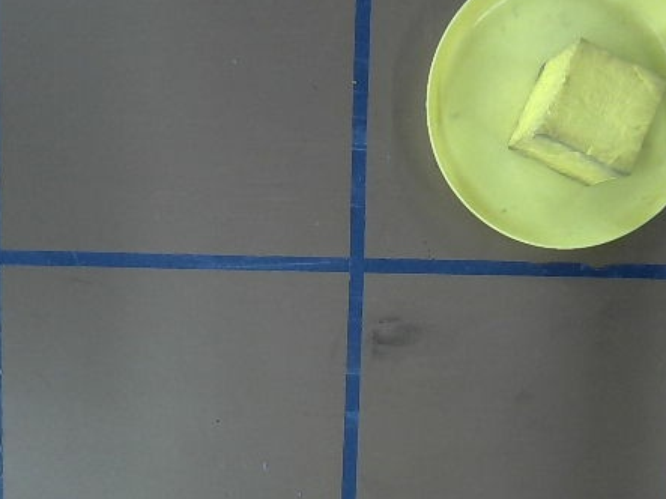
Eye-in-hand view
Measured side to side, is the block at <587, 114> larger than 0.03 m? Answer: Yep
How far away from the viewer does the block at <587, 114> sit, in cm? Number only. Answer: 40.2
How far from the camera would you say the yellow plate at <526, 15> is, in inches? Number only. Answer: 17.8
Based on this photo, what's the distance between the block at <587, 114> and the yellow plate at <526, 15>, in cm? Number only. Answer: 9.7
